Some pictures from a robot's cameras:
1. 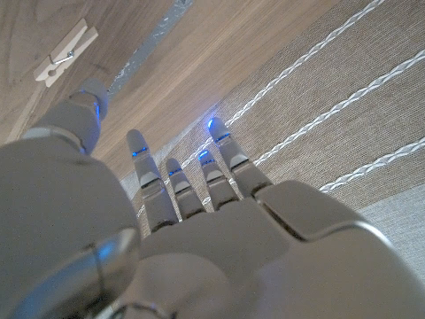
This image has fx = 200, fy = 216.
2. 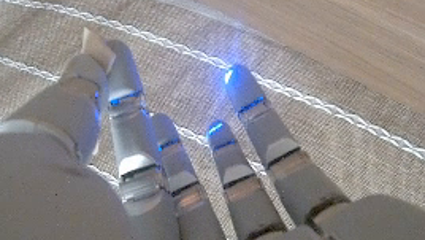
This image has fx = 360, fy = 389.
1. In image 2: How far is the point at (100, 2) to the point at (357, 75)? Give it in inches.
15.8
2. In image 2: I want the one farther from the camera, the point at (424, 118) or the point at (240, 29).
point at (240, 29)
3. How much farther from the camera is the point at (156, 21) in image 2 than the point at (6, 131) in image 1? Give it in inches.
13.9
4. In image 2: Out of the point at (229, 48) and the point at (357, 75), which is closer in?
point at (357, 75)
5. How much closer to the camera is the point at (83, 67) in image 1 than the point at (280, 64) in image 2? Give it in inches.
12.3
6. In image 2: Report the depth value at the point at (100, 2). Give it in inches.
23.1
